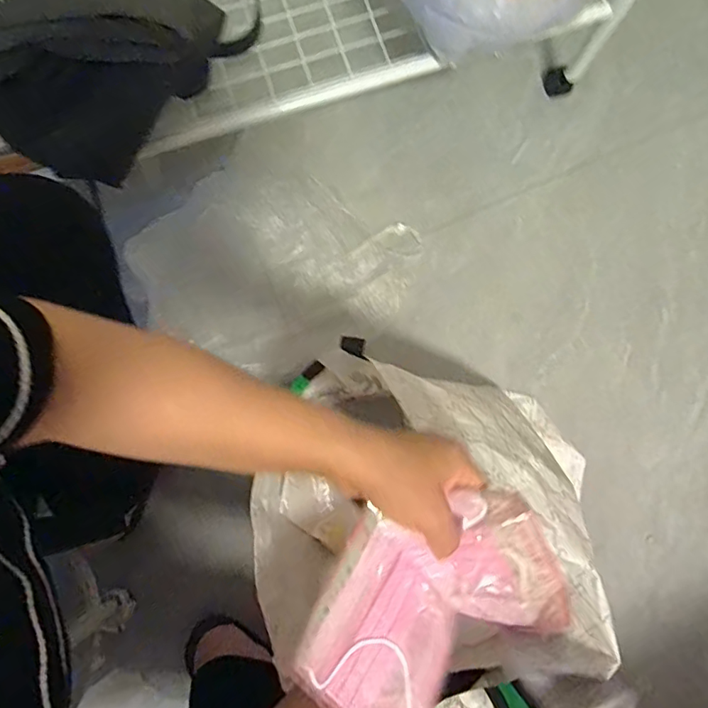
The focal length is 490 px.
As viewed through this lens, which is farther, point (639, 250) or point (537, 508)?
point (639, 250)

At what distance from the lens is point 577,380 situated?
713 millimetres

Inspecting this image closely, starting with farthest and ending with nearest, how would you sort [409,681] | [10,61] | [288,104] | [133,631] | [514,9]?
[133,631], [288,104], [514,9], [10,61], [409,681]

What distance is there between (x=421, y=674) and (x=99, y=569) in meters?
0.478

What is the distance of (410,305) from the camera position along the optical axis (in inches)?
27.69

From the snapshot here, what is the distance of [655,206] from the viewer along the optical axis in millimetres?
712

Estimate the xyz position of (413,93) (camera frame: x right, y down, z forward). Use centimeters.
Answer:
(9.0, -39.6, 70.4)

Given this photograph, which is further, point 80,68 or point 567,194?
point 567,194

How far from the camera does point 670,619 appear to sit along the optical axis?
682mm

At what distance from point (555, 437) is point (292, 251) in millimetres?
432

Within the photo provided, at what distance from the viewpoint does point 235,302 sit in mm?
680

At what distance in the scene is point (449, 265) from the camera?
0.709 metres

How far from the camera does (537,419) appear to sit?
68.3cm

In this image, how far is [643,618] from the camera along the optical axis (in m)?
0.673

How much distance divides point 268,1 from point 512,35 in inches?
12.61

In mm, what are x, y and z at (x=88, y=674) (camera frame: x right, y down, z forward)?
(-315, 372, 629)

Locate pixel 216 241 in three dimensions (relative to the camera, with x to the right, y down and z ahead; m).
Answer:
(-0.191, -0.160, 0.664)

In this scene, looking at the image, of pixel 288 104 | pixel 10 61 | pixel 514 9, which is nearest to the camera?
pixel 10 61

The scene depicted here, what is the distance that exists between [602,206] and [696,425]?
1.071 ft

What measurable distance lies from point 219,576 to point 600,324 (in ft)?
2.058

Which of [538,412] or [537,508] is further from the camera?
[538,412]

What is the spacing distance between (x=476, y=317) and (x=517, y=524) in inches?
15.84

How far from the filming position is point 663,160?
0.709m
